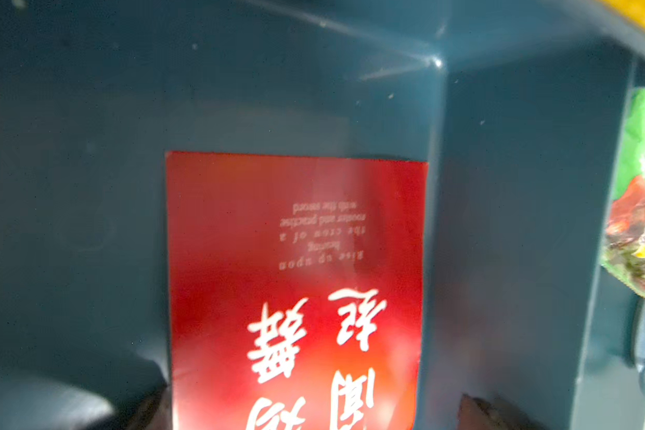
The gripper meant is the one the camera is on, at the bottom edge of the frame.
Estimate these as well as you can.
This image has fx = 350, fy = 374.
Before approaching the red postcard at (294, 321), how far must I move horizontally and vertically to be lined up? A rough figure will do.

6mm left; 16mm up.

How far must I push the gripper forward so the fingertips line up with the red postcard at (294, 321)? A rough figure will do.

Roughly 18mm.

